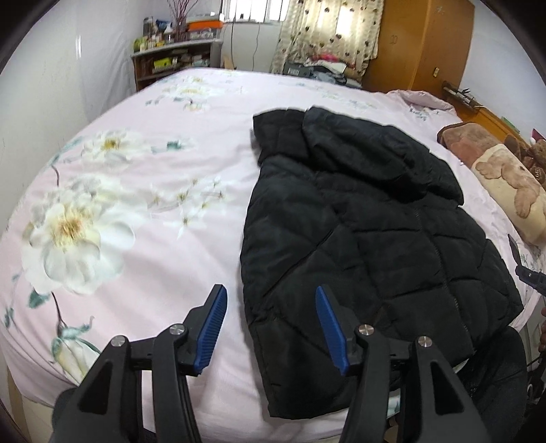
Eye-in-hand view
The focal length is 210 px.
Prompt: Out of pixel column 259, row 244 and pixel column 242, row 223, which is closer in?
Response: Pixel column 259, row 244, by the look of it.

Prompt: Looking at this photo, is pixel column 379, row 133 or pixel column 230, row 241 farther from where the picture was taken?
Response: The farther one is pixel column 379, row 133.

Prompt: Work out how far pixel column 107, row 219 is from the camera's viewpoint. Round it.
Response: Maybe 0.20m.

Prompt: Give the depth of pixel column 304, row 234 relative to the camera. Round it.
Response: Depth: 0.21m.

Prompt: I'd like the distance from the camera to pixel column 119, row 317. Round it.
Response: 0.15m or so.

Prompt: What distance separates pixel column 230, row 241 from pixel column 259, row 244? Round it.
Response: That's roughly 0.04m.

Prompt: Checking: how far is pixel column 379, row 133 from pixel column 304, row 234? Round it.
Response: About 0.24m.

Prompt: Let me check the distance from pixel column 119, row 317 to pixel column 242, row 223. Round it.
Response: It comes to 0.17m.

